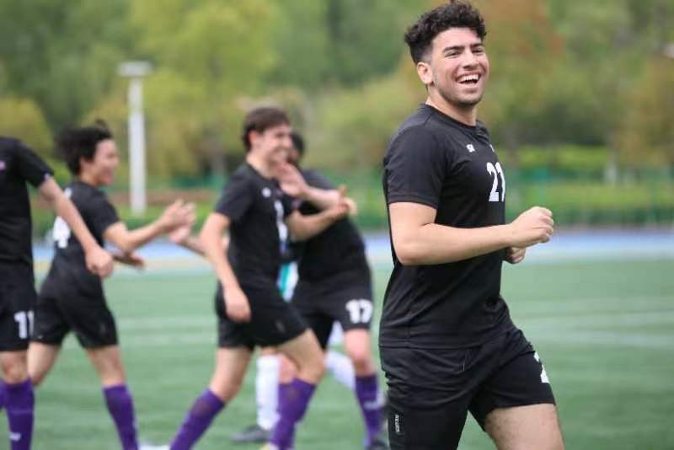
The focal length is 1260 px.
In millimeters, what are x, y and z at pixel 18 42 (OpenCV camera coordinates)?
(-16599, -9495, 65438)

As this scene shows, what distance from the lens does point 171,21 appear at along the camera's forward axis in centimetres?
4822

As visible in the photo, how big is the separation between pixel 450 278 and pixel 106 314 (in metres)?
3.18

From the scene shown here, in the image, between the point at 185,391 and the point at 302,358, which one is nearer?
the point at 302,358

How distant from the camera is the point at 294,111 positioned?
210ft

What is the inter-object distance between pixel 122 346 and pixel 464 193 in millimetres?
9718

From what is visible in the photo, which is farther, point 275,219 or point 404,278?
point 275,219

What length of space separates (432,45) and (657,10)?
214ft

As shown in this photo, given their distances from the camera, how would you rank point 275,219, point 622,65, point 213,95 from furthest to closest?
point 622,65 → point 213,95 → point 275,219

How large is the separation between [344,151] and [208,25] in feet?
62.1

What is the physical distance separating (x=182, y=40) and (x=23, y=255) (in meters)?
40.9

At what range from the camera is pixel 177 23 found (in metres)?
48.3

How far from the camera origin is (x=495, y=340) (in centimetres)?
487

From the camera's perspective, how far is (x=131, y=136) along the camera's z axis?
4459 centimetres

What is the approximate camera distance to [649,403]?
32.3 ft

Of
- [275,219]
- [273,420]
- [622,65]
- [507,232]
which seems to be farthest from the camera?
[622,65]

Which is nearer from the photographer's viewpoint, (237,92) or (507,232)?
(507,232)

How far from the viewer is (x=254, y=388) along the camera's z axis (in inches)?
437

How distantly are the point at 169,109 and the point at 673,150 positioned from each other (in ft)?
63.1

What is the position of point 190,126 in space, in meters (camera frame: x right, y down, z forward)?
(-6.23, -4.18, 53.56)

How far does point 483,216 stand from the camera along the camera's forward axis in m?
4.77

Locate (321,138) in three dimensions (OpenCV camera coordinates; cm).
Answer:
(-79, -439, 6394)

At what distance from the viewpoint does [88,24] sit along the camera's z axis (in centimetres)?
7031
